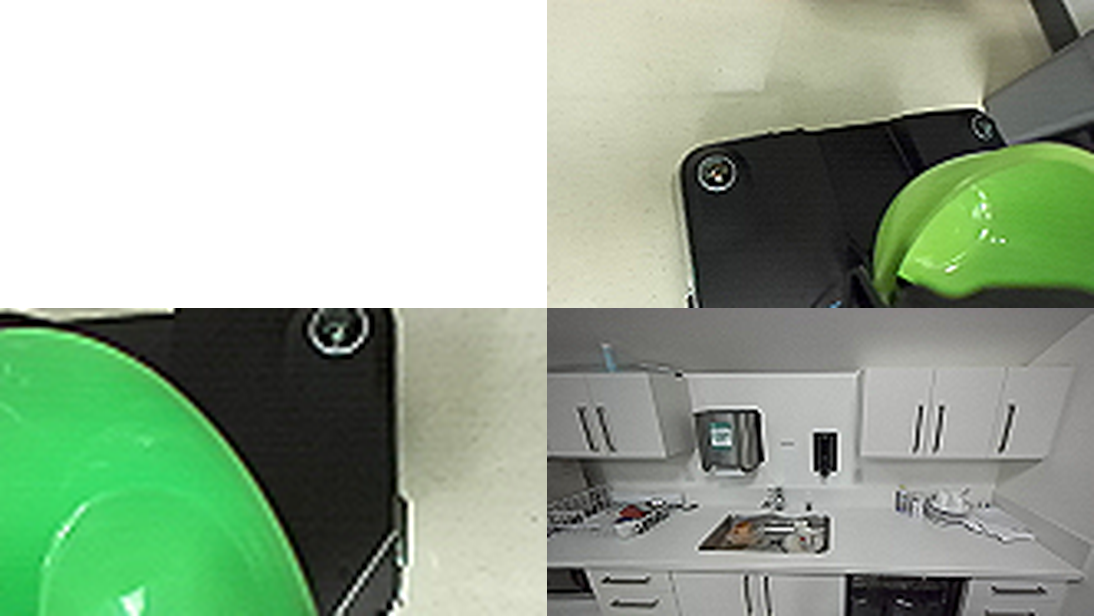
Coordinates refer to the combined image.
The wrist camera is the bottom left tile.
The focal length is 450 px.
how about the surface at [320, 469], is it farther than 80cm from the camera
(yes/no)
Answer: No.
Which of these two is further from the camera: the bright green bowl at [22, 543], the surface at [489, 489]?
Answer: The surface at [489, 489].
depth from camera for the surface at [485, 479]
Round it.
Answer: Around 68cm.
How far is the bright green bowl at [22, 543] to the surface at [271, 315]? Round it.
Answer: Around 35cm.
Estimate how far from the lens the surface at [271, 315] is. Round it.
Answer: Around 46cm.
